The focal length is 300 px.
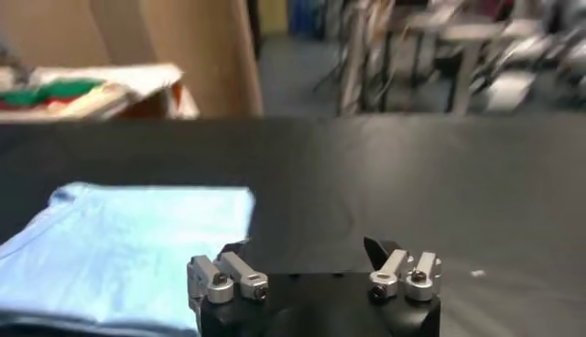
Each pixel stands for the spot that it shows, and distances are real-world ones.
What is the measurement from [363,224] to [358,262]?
0.057 metres

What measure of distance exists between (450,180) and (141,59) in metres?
1.973

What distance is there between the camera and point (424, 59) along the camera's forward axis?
11.921ft

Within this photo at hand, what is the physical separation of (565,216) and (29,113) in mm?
1146

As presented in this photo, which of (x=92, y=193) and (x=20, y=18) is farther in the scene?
(x=20, y=18)

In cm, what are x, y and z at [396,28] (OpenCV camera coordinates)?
(63.6, -91.0, 187.9)

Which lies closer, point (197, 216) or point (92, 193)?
point (197, 216)

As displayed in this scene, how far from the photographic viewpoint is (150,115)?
51.19 inches

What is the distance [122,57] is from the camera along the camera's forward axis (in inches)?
76.70

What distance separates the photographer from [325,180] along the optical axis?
431 millimetres

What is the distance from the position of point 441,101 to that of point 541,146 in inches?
103.14

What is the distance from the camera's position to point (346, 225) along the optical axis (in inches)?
13.87

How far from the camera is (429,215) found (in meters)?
0.354

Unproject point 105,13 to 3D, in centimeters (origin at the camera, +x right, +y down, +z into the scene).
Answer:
(-114.6, -97.3, 180.8)

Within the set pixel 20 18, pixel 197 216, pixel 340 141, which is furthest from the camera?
pixel 20 18

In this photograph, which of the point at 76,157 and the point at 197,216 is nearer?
the point at 197,216

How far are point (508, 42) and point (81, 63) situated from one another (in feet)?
8.598

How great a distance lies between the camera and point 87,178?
1.626 feet

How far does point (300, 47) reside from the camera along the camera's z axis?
17.845 feet

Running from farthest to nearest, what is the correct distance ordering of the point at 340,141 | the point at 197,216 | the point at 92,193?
the point at 340,141 → the point at 92,193 → the point at 197,216

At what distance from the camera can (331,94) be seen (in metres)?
3.210

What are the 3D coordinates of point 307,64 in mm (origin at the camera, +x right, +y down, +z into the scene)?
(183, -1594, 4389)

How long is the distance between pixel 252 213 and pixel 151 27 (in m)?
1.726
